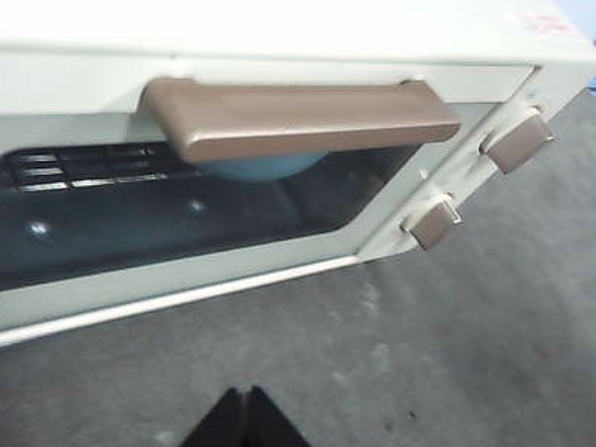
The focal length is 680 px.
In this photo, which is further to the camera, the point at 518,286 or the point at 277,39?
the point at 518,286

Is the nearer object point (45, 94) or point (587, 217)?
point (45, 94)

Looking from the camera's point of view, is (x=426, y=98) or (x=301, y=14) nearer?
(x=301, y=14)

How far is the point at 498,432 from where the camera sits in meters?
0.47

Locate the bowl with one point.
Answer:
(259, 164)

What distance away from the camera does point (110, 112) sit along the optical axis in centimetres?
20.8

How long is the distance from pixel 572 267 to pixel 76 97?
570mm

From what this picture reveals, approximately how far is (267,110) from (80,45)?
65mm

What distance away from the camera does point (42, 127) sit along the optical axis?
20.3cm

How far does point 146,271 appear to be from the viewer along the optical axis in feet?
1.08

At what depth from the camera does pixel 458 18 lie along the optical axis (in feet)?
1.02

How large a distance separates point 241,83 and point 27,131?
7.1cm

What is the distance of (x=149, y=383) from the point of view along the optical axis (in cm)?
36.1

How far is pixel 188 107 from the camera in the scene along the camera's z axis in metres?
0.20

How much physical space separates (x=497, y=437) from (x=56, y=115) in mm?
381

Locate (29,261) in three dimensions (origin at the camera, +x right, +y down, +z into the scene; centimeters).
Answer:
(-10.9, 1.5, 27.0)

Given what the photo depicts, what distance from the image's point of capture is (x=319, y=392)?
41.6cm

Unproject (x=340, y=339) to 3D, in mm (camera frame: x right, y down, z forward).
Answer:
(28, 77, 452)
